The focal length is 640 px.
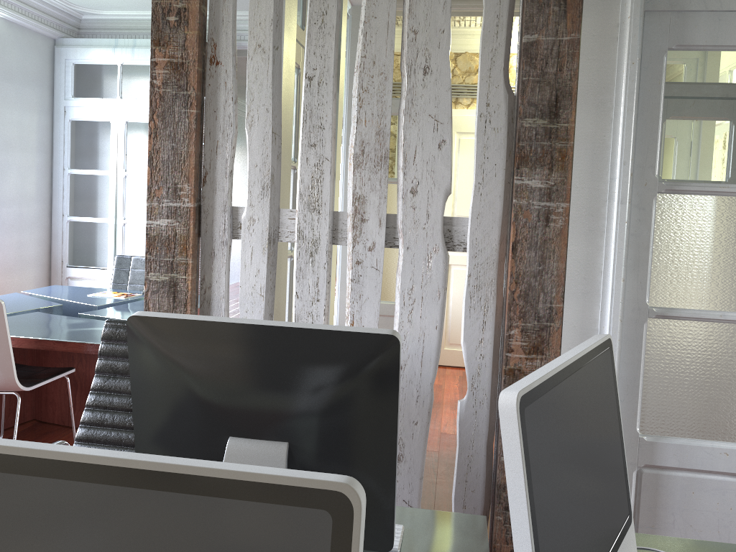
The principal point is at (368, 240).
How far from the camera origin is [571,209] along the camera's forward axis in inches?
81.3

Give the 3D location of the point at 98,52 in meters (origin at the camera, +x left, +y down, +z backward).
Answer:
(2.40, -1.68, -5.68)

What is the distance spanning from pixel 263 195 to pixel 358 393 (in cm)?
131

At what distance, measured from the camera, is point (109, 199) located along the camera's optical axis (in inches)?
227

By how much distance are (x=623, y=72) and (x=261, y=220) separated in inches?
51.0

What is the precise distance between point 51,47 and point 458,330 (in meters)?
4.45

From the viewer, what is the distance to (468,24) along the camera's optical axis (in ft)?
17.8

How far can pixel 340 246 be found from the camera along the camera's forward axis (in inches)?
177

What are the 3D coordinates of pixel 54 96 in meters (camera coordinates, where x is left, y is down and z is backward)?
(2.85, -1.30, -5.78)

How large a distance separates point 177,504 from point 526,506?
1.35ft

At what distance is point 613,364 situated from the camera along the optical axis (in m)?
1.12

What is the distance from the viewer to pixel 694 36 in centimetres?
203

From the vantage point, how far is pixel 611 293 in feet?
6.69

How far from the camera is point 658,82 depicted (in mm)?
2049

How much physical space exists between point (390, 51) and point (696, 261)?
4.03 ft

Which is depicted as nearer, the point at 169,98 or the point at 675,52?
the point at 675,52

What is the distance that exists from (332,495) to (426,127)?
1.80 meters

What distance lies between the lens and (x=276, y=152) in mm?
2248

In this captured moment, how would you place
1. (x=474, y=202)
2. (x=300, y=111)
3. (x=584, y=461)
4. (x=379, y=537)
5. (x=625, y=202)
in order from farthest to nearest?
(x=300, y=111)
(x=474, y=202)
(x=625, y=202)
(x=379, y=537)
(x=584, y=461)

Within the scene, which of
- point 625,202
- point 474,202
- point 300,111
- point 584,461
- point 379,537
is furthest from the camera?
point 300,111

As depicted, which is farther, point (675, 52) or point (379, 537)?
point (675, 52)

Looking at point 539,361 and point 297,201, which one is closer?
point 539,361

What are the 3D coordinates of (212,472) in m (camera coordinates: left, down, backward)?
(0.12, 0.18, -0.49)
